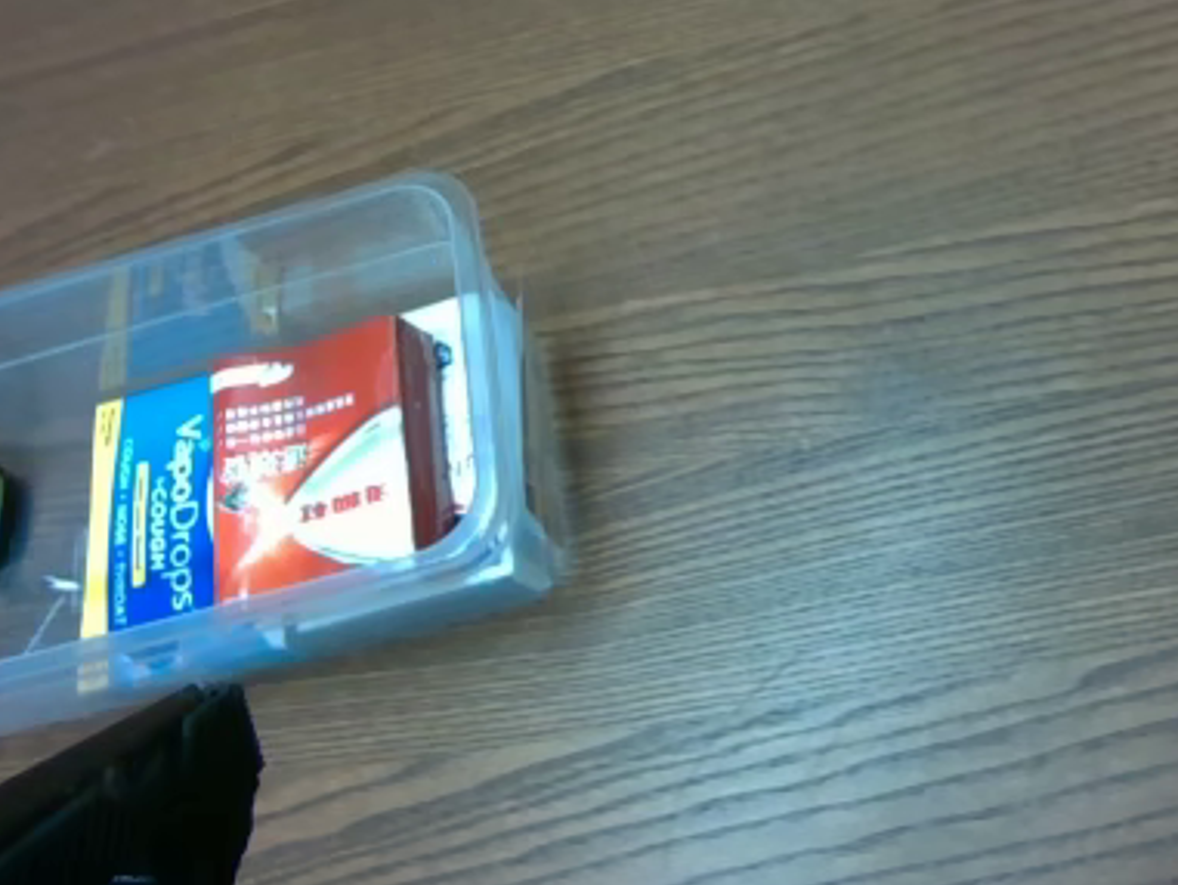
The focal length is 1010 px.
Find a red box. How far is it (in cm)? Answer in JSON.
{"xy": [332, 490], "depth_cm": 31.9}
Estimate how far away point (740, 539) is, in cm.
36.3
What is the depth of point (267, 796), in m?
0.36
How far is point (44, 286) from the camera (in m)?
0.34
